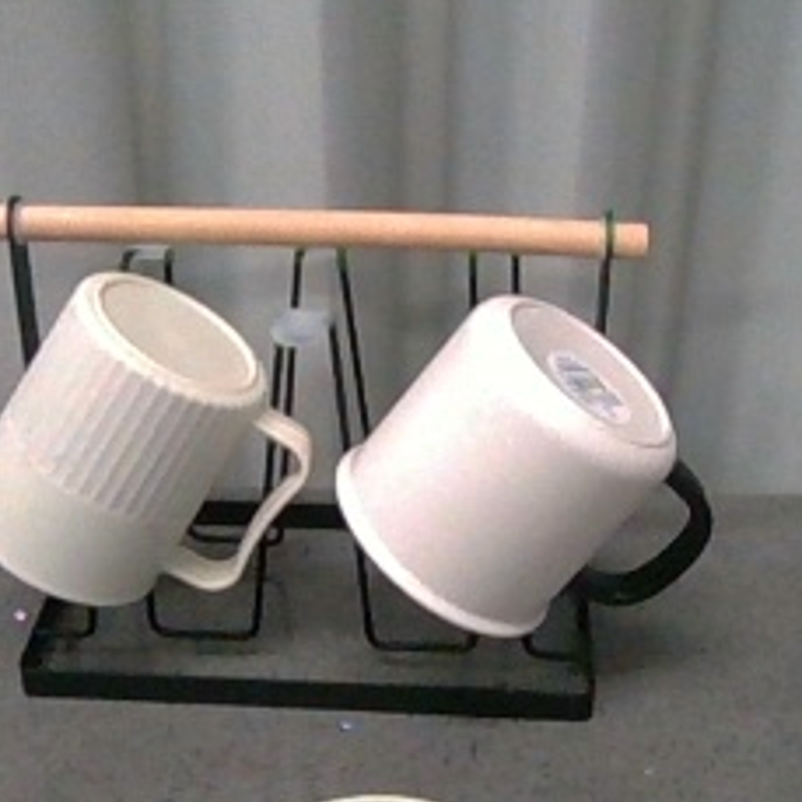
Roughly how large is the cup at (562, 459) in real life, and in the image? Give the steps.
Real size ≈ 11.2 cm
Endpoints: (431, 609), (639, 372)
Apparent size = sqrt((639 - 431)^2 + (609 - 372)^2) = 315 px
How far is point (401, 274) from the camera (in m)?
0.567
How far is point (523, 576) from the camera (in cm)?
47.6
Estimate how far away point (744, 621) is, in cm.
60.2
